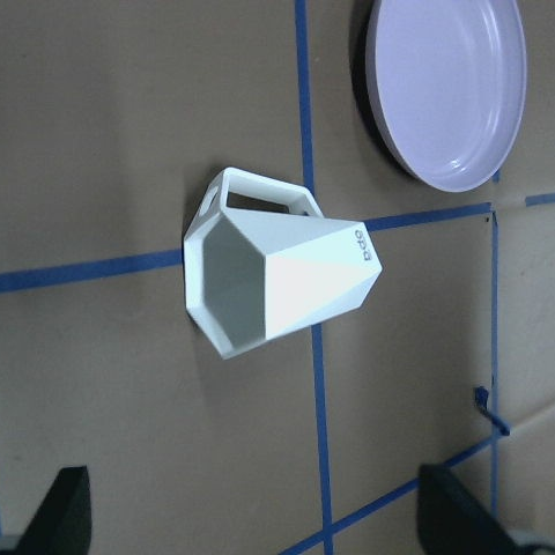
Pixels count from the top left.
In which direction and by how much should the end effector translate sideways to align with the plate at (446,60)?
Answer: right: 18.2 cm
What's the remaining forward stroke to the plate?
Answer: approx. 31.0 cm
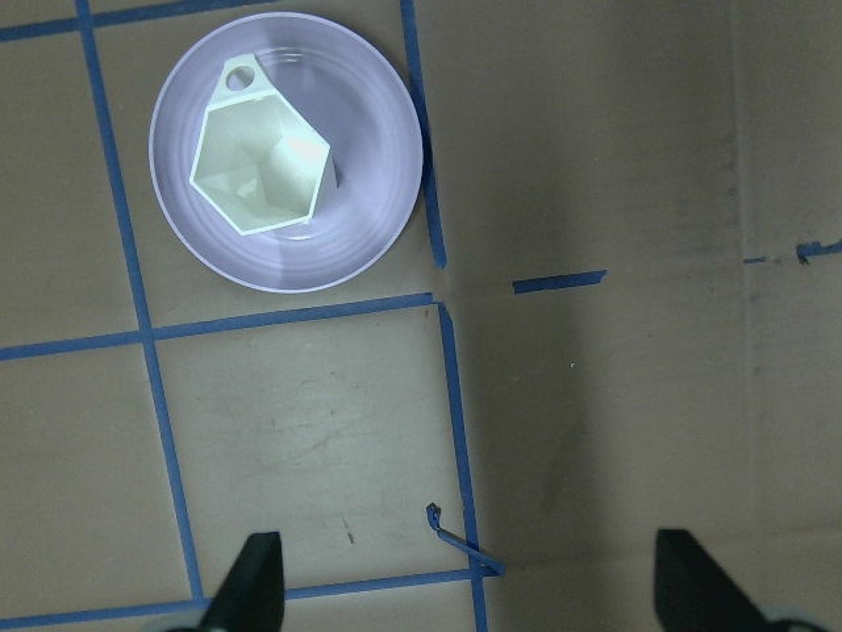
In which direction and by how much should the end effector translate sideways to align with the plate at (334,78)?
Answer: left: 7.9 cm
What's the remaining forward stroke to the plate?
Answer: approx. 31.5 cm
